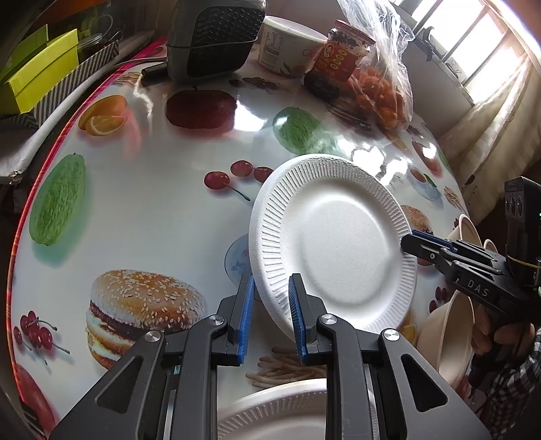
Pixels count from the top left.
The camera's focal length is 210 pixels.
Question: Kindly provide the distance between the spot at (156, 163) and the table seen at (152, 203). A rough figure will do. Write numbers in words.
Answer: four centimetres

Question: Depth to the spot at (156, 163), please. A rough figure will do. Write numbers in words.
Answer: fifteen centimetres

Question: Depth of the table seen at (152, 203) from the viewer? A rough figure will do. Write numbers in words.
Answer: fourteen centimetres

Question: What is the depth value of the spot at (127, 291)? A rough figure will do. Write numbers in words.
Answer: eleven centimetres

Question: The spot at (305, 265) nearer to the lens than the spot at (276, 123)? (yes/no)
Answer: yes

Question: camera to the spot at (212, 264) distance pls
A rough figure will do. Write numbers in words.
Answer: fourteen centimetres

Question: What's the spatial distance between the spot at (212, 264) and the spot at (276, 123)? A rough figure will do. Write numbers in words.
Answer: seventeen centimetres

